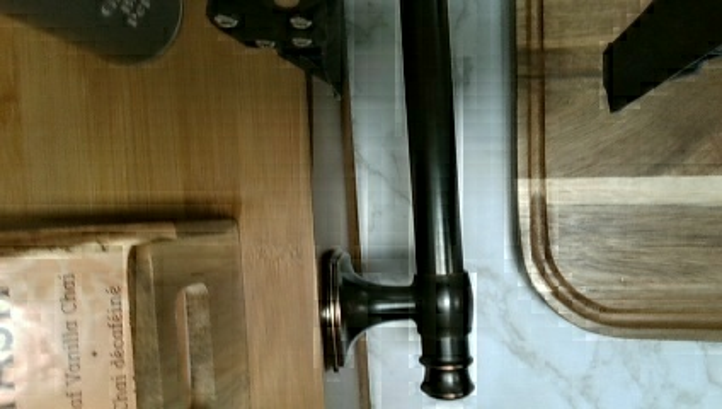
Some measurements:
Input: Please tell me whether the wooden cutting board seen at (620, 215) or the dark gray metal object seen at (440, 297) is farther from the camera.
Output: wooden cutting board
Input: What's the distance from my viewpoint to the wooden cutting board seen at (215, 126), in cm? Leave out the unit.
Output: 19.5
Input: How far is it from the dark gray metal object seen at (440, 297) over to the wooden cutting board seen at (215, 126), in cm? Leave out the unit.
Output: 11.8
